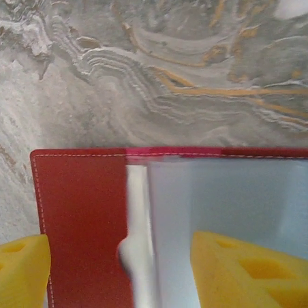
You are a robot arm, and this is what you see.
### Is the gripper's aim off the card holder at (79, 213) by no more than 0.6 inches? Yes or no?
No

### Suppose you drive the end effector forward by 0.9 inches. Would you still come up short of the card holder at (79, 213)? Yes or no?
Yes

